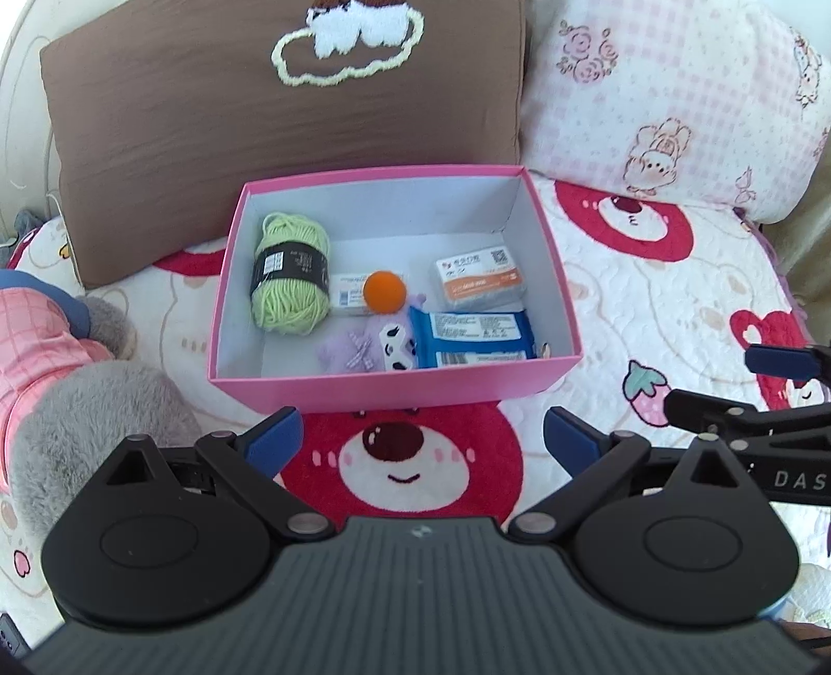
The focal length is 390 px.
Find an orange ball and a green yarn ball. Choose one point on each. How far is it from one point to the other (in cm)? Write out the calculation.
Orange ball: pixel (384, 293), depth ≈ 35.1 cm
Green yarn ball: pixel (291, 277), depth ≈ 33.6 cm
Offset in the image plane ≈ 8.5 cm
Depth offset = 35.1 − 33.6 = 1.5 cm
Straight-line distance = √(offset in the image plane² + depth offset²) = √(8.5² + 1.5²) = 8.6 cm
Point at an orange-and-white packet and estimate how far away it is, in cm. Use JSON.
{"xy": [478, 274], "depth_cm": 38.6}
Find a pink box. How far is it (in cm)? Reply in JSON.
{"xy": [394, 387], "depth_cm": 29.3}
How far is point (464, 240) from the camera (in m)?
0.442
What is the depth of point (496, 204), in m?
0.403
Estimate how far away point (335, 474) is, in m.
0.323
